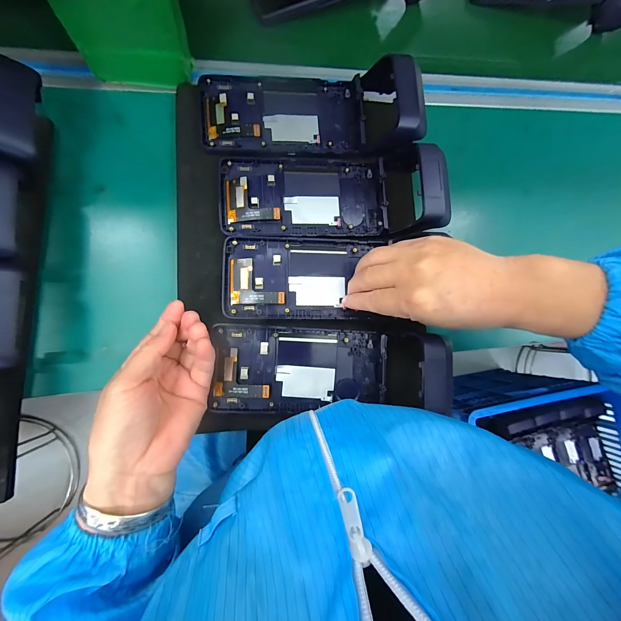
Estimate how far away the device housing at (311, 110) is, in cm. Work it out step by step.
Opposite edges: (201, 124), (424, 98)
Real span ≈ 21.9 cm
Span in pixels = √((424 − 201)² + (124 − 98)²) = 225 px
Focal length ≈ 290 px
Distance = focal length × real span ÷ span in pixels = 290 × 21.9 ÷ 225 = 28.2 cm
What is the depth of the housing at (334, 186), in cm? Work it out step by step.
Opposite edges: (219, 205), (448, 187)
Real span ≈ 22.0 cm
Span in pixels = √((448 − 219)² + (205 − 187)²) = 230 px
Distance = focal length × real span ÷ span in pixels = 290 × 22.0 ÷ 230 = 27.7 cm
